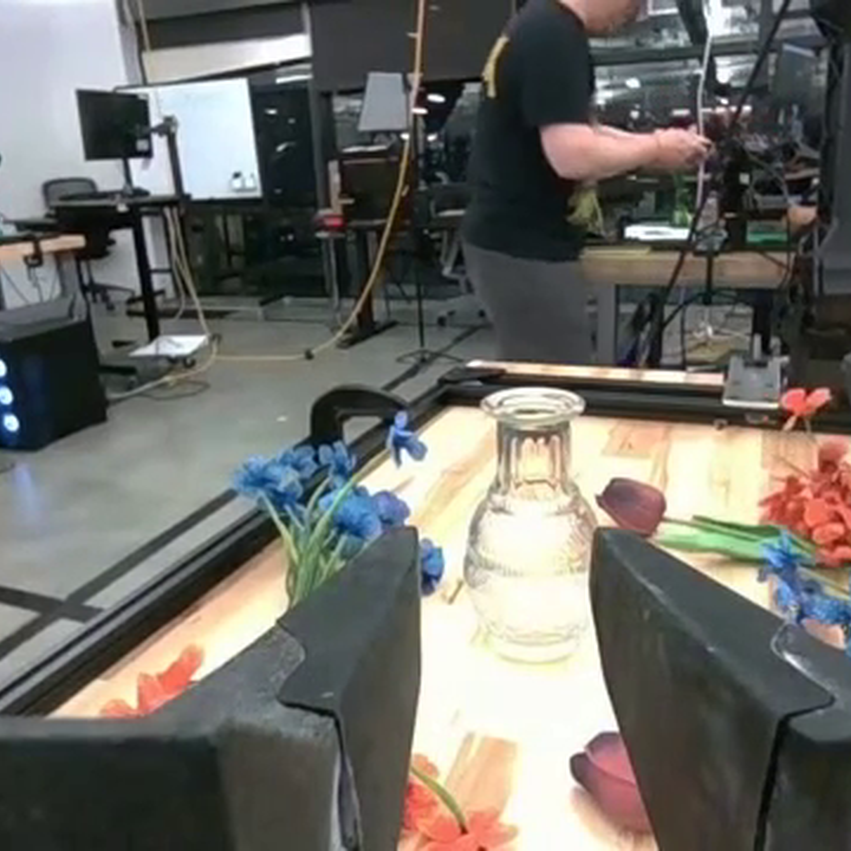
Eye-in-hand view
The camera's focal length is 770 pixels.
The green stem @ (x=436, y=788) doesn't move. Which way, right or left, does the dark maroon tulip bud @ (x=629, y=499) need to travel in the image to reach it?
left
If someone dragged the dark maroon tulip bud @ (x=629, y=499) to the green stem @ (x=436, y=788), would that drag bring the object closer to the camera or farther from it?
closer
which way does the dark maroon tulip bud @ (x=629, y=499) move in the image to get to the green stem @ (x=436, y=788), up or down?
down
